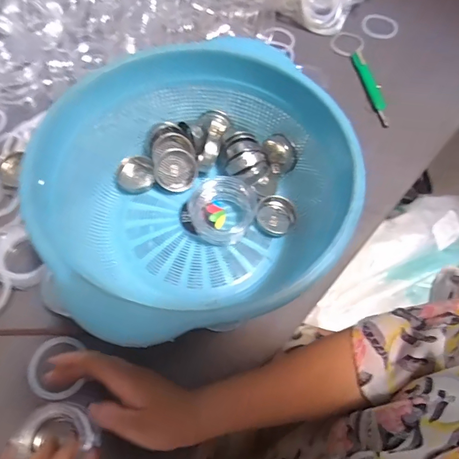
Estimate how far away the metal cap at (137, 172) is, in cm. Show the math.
Edge pixels: (116, 175), (153, 175)
Actual size ≈ 4.2 cm
Size in pixels = 153 - 116 = 37 px
Focal length ≈ 400 px
Distance from the camera = focal length × actual size / size in pixels = 400 × 4.2 / 37 = 45.4 cm
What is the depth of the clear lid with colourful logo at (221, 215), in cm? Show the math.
Edge pixels: (186, 205), (257, 205)
Actual size ≈ 7.5 cm
Size in pixels = 257 - 186 = 71 px
Distance from the camera = focal length × actual size / size in pixels = 400 × 7.5 / 71 = 42.3 cm
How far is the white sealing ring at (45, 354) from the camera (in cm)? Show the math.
Edge pixels: (55, 337), (55, 400)
Actual size ≈ 6.3 cm
Size in pixels = 400 - 337 = 63 px
Distance from the camera = focal length × actual size / size in pixels = 400 × 6.3 / 63 = 40.0 cm
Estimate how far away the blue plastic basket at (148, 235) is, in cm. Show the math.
Edge pixels: (19, 192), (365, 192)
Actual size ≈ 34.8 cm
Size in pixels = 365 - 19 = 346 px
Distance from the camera = focal length × actual size / size in pixels = 400 × 34.8 / 346 = 40.2 cm
